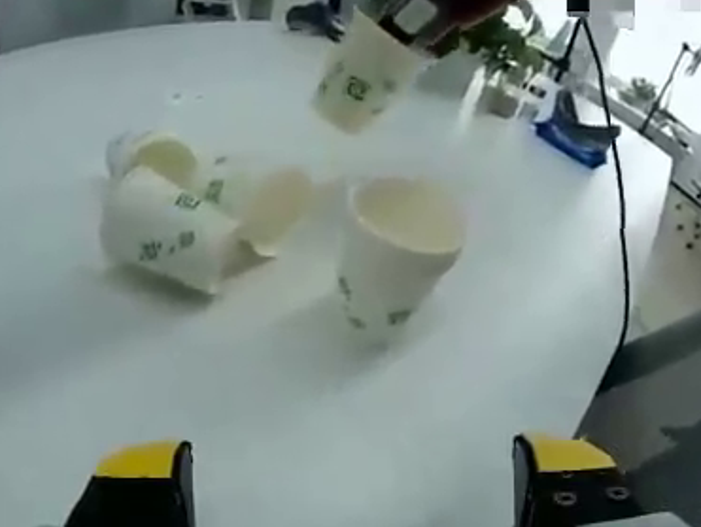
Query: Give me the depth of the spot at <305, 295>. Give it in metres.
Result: 0.293 metres
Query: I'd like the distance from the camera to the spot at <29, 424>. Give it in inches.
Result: 6.4 inches
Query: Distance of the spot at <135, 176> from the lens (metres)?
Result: 0.241 metres
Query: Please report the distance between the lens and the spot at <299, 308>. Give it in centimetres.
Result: 28.2 centimetres
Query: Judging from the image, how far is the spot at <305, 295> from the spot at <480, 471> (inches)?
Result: 6.8 inches
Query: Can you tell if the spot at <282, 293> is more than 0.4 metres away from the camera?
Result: no
